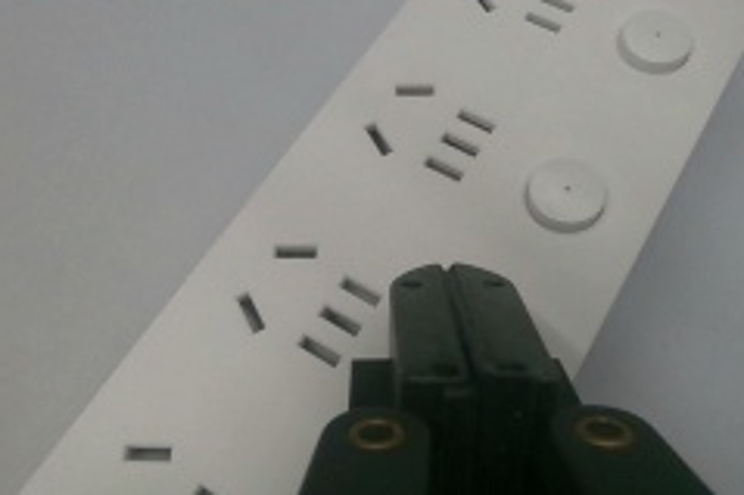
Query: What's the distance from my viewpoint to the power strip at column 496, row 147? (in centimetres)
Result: 13.0 centimetres
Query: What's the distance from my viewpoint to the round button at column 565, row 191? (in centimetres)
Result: 12.4 centimetres
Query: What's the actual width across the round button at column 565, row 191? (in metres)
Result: 0.014 metres
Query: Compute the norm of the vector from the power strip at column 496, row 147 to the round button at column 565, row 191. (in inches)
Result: 0.6 inches
